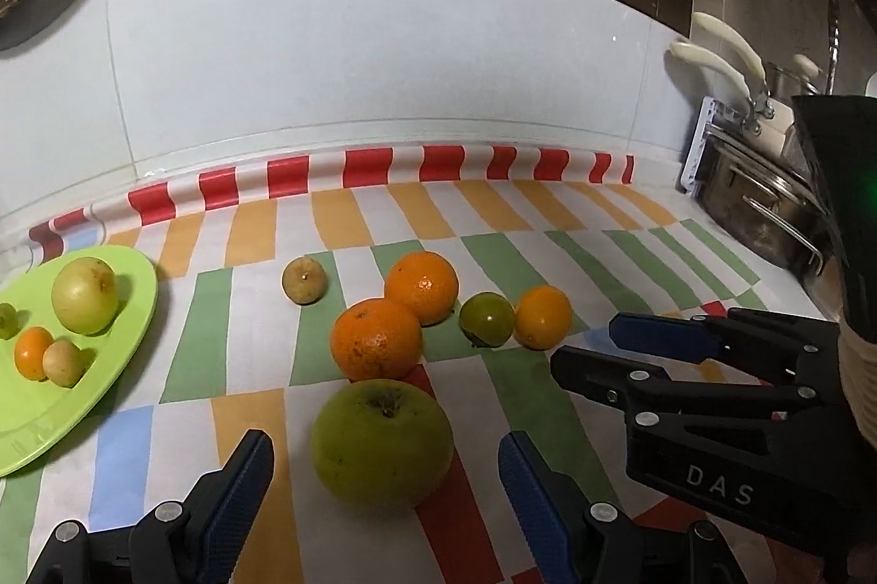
Q: To centre the brownish fruit at (x=303, y=281) in the photo, should the camera be panned left or right?
A: left
Q: Measuring sideways from the brownish fruit at (x=303, y=281), which edge of the frame, right or left, could a ruler reach in the shortest distance?
A: left
